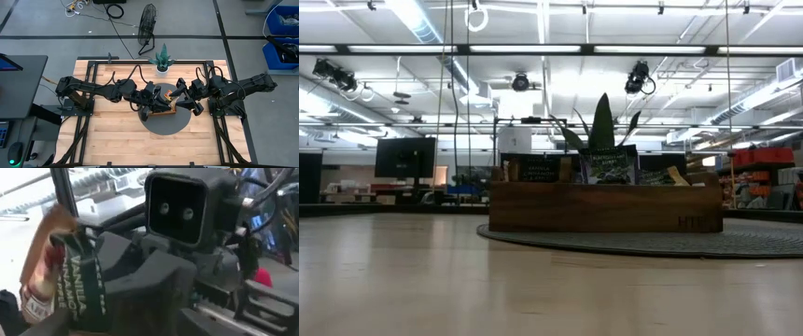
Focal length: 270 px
Query: Of the point at (x=0, y=258) and the point at (x=144, y=270), which sits deeper in the scene?
[A] the point at (x=0, y=258)
[B] the point at (x=144, y=270)
Result: [A] the point at (x=0, y=258)
Query: How much distance separates the camera from the point at (x=111, y=236)?
[A] 38.6 cm
[B] 18.7 cm
[C] 79.7 cm
Result: [B] 18.7 cm
Query: how about the point at (x=225, y=335), is it farther than 10 cm from the camera
[A] Yes
[B] No
Result: [B] No
Query: Compute the depth of the point at (x=186, y=299) in camera coordinates.
[A] 15.6 cm
[B] 33.4 cm
Result: [A] 15.6 cm
Query: As seen in the photo, which lies farther from the camera: the point at (x=116, y=168) or the point at (x=171, y=271)?
[A] the point at (x=116, y=168)
[B] the point at (x=171, y=271)
Result: [A] the point at (x=116, y=168)
Query: How far apart are the point at (x=144, y=270) and the point at (x=225, y=335) in real space, point to point?
[A] 4.7 cm
[B] 8.0 cm
Result: [B] 8.0 cm
Query: Let me check the distance from the point at (x=0, y=258) to the point at (x=111, y=236).
[A] 469.0 cm
[B] 2078.4 cm
[C] 4375.3 cm
[D] 987.3 cm
Result: [A] 469.0 cm
